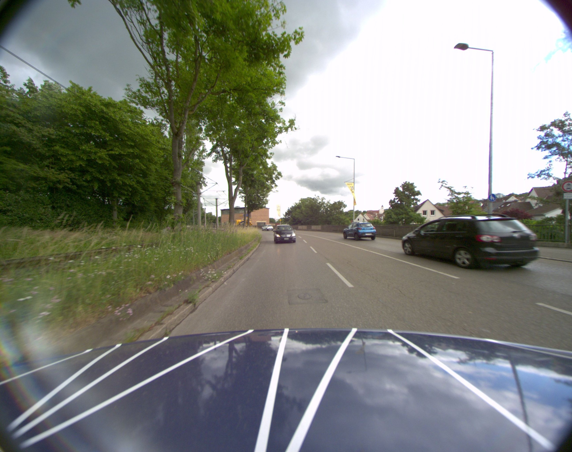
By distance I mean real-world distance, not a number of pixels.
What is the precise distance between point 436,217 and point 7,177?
65.6 metres

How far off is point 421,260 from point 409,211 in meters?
21.3

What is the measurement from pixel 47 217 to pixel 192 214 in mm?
34520

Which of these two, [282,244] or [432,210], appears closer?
[282,244]

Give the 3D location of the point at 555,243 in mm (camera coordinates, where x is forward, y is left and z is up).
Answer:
(4353, -5814, -321)

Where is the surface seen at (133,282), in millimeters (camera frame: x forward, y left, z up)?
(3347, 2564, -904)

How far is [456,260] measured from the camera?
626 centimetres

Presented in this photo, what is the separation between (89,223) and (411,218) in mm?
35273

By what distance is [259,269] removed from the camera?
779cm

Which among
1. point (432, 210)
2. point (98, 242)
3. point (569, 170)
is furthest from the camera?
point (432, 210)

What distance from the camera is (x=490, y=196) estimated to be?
10231mm

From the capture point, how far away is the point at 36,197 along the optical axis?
47.1 ft

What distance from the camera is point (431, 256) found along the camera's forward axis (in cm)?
722

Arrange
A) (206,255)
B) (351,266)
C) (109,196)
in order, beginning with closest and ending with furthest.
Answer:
(206,255)
(351,266)
(109,196)

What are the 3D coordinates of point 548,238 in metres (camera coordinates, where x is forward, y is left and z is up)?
(4.39, -5.72, -0.23)

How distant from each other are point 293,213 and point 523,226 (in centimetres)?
5581

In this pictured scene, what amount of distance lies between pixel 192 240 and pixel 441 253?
8.26m

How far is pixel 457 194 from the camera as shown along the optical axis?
1982cm

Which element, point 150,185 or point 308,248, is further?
point 150,185

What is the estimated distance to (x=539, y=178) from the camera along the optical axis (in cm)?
1355

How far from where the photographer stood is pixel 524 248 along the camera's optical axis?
4.53 meters

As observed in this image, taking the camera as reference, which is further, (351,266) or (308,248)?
(308,248)

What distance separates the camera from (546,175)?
13.3 metres
